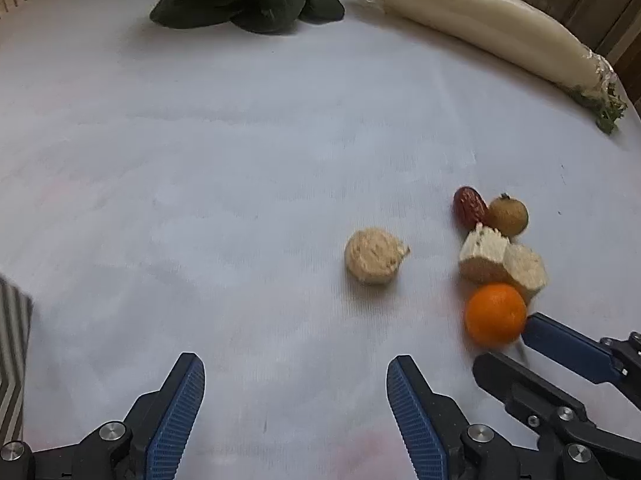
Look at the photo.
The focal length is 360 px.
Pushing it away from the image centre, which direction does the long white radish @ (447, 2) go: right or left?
right
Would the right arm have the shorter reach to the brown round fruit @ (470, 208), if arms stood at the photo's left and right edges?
yes
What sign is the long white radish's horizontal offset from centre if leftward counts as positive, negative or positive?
negative
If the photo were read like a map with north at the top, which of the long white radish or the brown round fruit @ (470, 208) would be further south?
the brown round fruit
